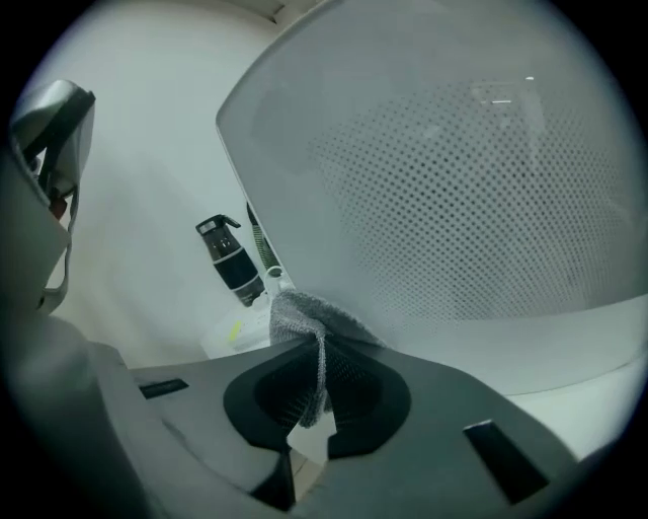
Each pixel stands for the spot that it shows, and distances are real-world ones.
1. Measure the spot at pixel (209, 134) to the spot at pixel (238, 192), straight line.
0.283 m
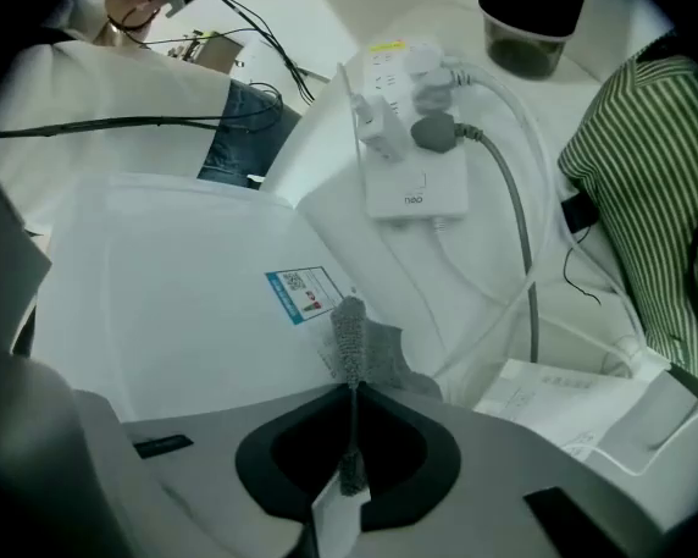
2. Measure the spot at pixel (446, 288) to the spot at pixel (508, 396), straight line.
0.169 m
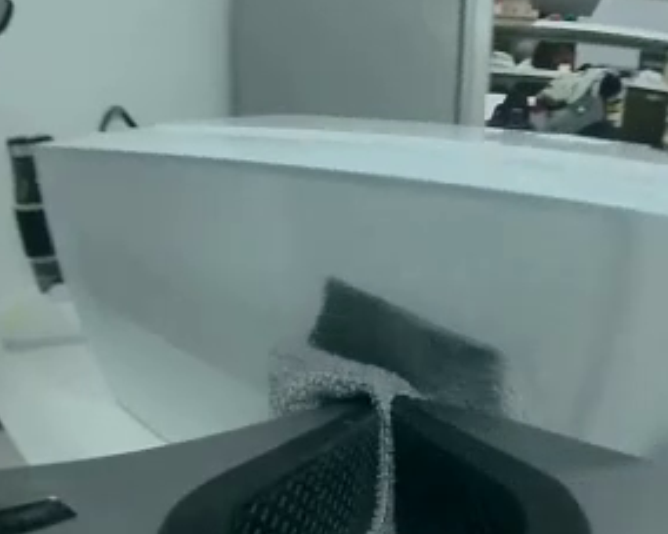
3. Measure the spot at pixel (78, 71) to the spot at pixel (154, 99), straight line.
0.197 m
